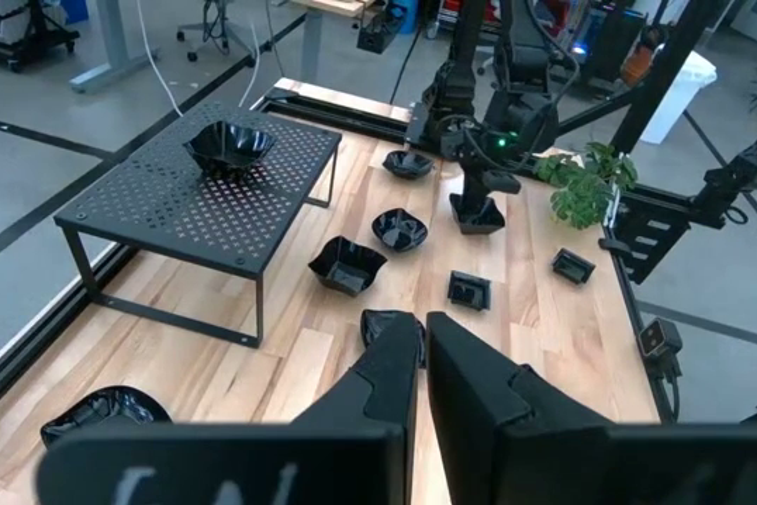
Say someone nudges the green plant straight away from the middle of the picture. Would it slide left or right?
Right
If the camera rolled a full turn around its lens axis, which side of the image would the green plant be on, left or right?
Right
